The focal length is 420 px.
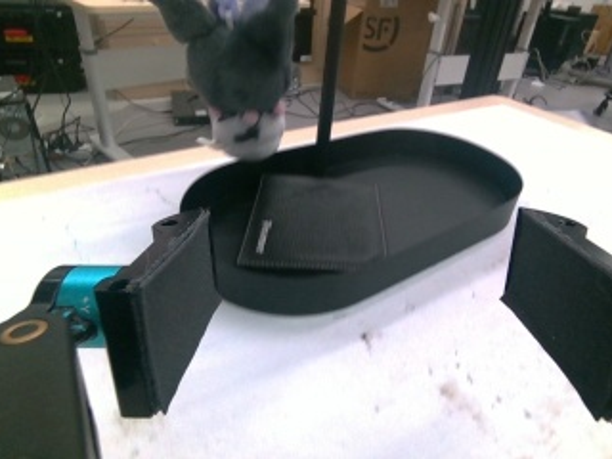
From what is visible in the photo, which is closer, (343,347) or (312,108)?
(343,347)

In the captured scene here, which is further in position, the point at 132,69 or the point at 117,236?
the point at 132,69

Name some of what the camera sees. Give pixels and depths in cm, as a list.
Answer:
- toy (240, 58): 26.4 cm
- tray (456, 230): 28.1 cm

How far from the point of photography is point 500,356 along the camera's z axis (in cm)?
22.7

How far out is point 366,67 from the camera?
98.93 inches

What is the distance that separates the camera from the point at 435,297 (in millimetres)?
264

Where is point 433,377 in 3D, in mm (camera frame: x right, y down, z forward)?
(66, 77, 213)

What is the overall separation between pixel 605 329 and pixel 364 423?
142mm

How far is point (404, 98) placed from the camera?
2664 mm

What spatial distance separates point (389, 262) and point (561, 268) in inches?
6.59

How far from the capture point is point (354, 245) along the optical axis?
0.278 metres

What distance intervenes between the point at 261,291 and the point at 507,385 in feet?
0.460

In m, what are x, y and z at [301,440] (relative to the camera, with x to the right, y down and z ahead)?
(-0.002, 0.094, 0.183)

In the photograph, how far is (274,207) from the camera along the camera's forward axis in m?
0.310

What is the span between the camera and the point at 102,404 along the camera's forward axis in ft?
0.634

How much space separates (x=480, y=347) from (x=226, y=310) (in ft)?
0.485

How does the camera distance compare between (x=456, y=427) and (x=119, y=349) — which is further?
(x=456, y=427)

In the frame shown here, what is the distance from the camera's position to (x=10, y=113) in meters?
1.331
